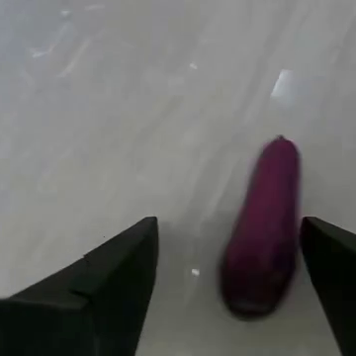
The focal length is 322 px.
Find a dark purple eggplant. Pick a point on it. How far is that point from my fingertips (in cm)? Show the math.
Where the fingertips would meet: pixel (232, 237), depth: about 11.0 cm
Dark purple eggplant: pixel (264, 232), depth: about 10.1 cm
Ahead = object depth - fingertip depth = 10.1 - 11.0 = -0.9 cm
Right of the fingertips: about 0.9 cm
Down from the fingertips: about -0.3 cm
Total distance = sqrt(ahead^2 + right^2 + down^2) = sqrt((-0.9)^2 + 0.9^2 + (-0.3)^2) = 1.3 cm
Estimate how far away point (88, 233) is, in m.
0.12
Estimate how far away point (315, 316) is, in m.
0.10
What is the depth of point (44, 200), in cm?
11.9
